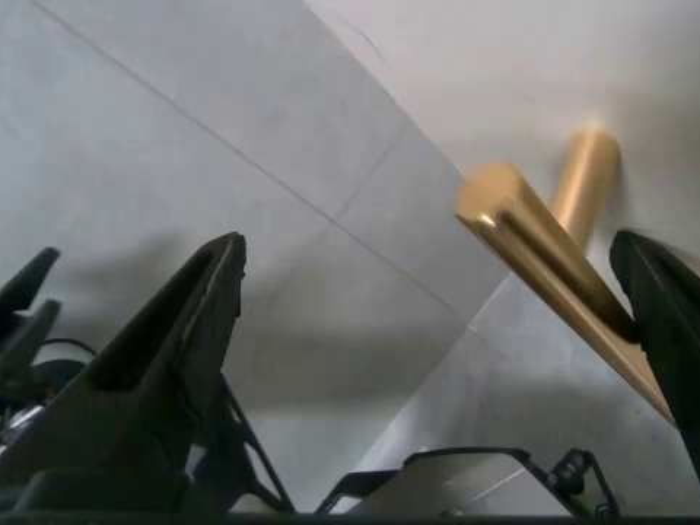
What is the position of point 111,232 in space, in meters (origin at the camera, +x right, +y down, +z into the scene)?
(-0.267, -0.034, 0.568)

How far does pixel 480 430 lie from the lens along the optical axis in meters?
0.827

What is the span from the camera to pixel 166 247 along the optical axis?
0.597 meters

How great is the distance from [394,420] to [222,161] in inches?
23.25

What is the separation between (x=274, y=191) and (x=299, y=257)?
105mm

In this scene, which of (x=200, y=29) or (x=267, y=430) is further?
(x=267, y=430)

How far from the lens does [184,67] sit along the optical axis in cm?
50.6

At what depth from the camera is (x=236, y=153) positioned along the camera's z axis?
0.568 metres

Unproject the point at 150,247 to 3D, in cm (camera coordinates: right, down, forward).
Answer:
(-23.3, -1.8, 59.1)

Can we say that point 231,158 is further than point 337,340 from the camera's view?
No

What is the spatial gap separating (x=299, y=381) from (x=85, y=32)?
1.773 ft

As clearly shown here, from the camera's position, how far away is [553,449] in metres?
0.727

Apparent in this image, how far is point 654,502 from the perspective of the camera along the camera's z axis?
59.4 cm

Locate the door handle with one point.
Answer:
(572, 277)

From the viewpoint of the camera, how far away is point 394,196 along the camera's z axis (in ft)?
2.190

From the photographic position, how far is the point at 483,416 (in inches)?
32.92

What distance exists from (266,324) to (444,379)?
1.246 ft
